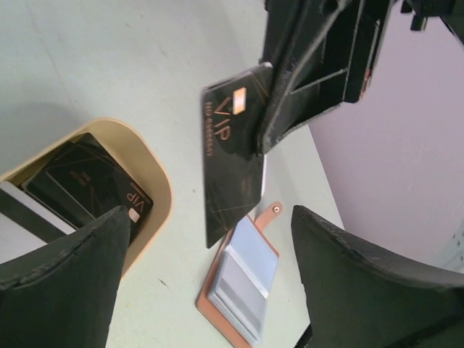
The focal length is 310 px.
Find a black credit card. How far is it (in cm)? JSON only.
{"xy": [235, 98], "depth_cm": 14.1}
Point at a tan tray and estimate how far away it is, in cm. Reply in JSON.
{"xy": [114, 134], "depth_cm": 26.5}
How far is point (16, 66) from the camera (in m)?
0.249
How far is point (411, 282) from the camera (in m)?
0.059
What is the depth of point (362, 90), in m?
0.197
